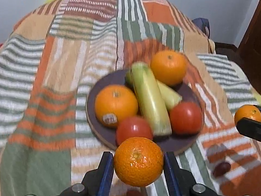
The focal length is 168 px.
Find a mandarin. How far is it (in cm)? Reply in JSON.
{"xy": [138, 161], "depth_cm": 10.7}
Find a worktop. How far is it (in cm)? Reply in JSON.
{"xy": [35, 112], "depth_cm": 22.5}
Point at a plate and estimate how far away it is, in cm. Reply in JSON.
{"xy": [92, 115], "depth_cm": 24.3}
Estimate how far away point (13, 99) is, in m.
0.244
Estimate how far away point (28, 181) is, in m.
0.167
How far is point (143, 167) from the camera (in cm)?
10.6
